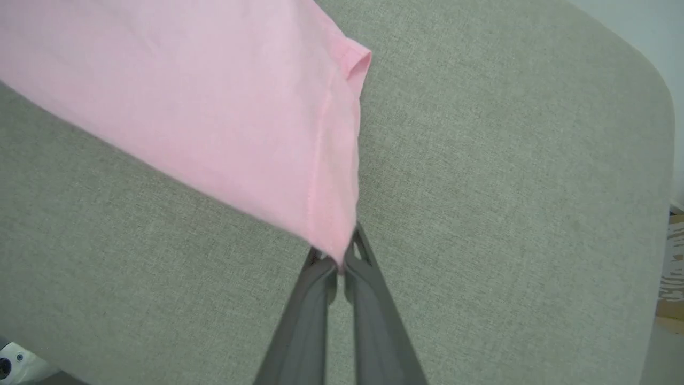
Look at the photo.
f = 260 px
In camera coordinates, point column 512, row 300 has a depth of 0.18m.
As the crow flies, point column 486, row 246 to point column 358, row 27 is 0.18m.
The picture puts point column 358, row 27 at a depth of 0.19m.
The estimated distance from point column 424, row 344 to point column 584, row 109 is 0.25m.
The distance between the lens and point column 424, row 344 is 0.17m.
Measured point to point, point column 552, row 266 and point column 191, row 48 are 0.29m apart.
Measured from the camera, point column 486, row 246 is 0.18m away.
